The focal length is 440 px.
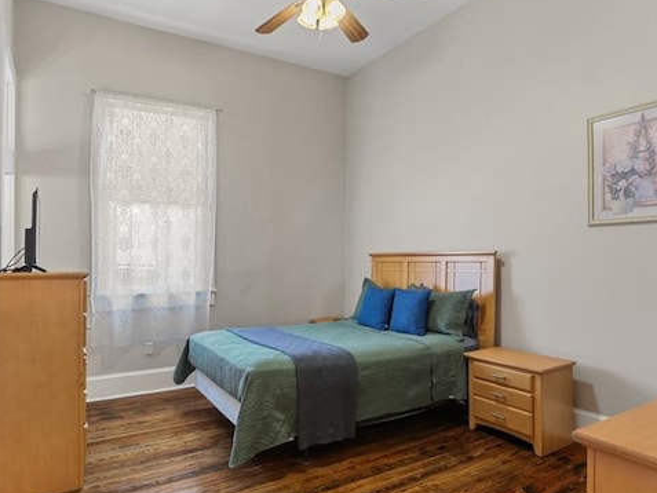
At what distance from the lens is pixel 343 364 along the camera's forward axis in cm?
285

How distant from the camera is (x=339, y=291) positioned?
17.5ft

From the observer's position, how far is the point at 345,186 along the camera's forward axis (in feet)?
17.7

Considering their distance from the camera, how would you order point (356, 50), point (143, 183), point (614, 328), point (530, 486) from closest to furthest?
point (530, 486) < point (614, 328) < point (143, 183) < point (356, 50)

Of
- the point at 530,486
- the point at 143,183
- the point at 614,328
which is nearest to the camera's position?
the point at 530,486

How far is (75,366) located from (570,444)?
3166 millimetres

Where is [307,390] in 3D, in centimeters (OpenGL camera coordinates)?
(-13, -90, -269)

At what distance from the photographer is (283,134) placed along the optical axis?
16.2 feet

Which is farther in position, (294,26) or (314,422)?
(294,26)

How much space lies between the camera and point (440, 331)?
3.61 meters

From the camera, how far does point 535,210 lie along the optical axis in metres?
3.41

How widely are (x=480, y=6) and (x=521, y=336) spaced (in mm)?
2753

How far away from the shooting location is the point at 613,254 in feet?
9.64

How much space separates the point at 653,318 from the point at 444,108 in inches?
94.9

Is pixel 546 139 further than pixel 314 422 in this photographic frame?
Yes

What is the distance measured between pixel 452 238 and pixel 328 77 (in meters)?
2.56

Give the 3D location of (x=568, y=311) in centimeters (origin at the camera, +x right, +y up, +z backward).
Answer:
(169, -47, -318)

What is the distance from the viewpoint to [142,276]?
396 centimetres

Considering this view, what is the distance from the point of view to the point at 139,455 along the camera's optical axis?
2740 mm

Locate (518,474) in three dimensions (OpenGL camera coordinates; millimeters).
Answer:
(1109, -1337, -2581)

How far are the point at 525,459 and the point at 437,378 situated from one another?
73 centimetres

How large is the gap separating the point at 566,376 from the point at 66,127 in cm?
437

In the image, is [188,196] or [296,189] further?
[296,189]
